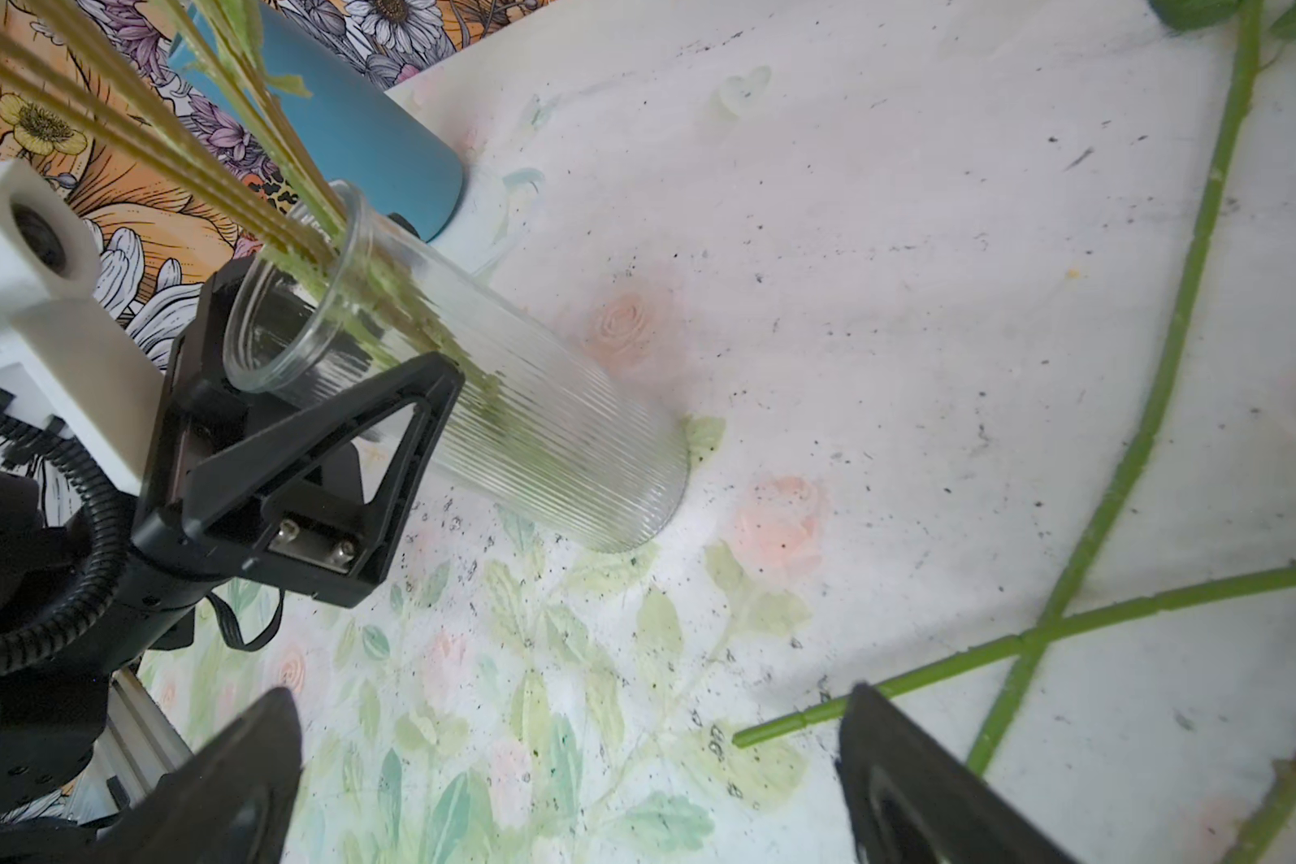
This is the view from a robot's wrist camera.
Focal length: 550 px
If you nudge a selection box from the blue tube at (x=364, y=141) to the pink bloom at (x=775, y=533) on this image using arrow keys, do you press right or left? Format: JSON
Answer: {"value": "right"}
In a depth map coloured red for near and blue for far, would the pink bloom be redder than the blue tube? Format: JSON
Answer: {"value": "yes"}
A curtain drawn sideways across the camera's view hides the blue tube sooner than the pink bloom. Was it drawn from the left or right? Format: JSON
Answer: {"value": "left"}
If a depth map placed the pink bloom at the distance where the blue tube really is, would the mapped distance for the pink bloom be too low or too high? Format: JSON
Answer: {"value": "too high"}
